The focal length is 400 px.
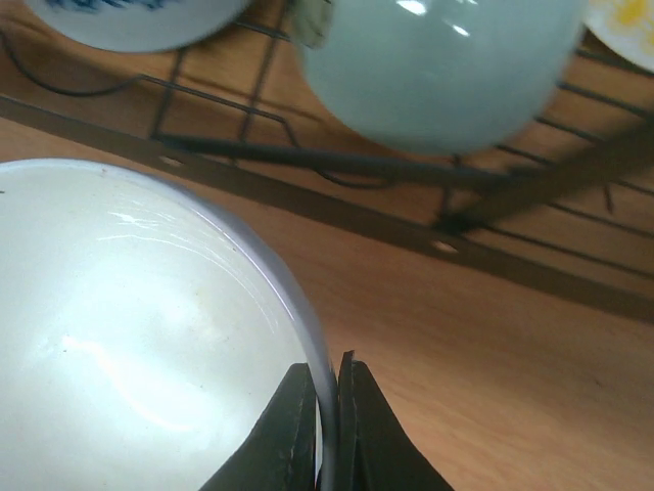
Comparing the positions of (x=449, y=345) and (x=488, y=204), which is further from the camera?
(x=449, y=345)

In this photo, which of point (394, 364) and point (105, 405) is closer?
point (105, 405)

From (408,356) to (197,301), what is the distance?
0.342ft

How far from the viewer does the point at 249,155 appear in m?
0.128

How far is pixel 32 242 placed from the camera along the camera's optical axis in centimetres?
11.2

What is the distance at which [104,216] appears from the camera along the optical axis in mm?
108

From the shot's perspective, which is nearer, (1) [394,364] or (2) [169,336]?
(2) [169,336]

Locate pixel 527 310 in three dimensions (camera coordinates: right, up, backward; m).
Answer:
(0.096, -0.032, -0.187)

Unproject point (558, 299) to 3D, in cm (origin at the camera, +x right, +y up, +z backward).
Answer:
(11.1, -2.7, -18.8)

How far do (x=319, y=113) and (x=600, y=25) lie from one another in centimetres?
12.7

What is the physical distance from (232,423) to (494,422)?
0.124m

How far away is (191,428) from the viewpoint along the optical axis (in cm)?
12.7

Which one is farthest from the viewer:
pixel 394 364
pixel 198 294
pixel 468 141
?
pixel 394 364

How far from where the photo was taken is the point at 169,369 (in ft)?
0.424

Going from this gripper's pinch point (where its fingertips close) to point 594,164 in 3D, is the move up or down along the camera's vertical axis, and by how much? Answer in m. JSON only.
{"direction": "up", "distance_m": 0.047}

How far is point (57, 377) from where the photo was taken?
127 mm

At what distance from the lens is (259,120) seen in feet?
0.634

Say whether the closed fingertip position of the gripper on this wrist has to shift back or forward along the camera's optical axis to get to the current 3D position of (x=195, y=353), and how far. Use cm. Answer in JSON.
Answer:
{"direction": "forward", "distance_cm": 3.2}

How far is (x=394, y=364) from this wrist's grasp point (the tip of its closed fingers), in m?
0.096

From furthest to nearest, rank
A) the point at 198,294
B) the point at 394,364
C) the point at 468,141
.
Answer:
the point at 394,364, the point at 468,141, the point at 198,294

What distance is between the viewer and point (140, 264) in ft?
0.391

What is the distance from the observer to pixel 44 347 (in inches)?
4.90

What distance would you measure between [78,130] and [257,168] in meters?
0.075

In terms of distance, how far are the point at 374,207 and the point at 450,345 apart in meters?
0.073

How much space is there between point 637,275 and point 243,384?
18.8 cm

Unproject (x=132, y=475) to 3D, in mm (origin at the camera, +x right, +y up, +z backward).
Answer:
(-60, -73, -125)

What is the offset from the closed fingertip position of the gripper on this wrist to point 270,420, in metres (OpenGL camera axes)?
(-0.009, 0.006, 0.032)
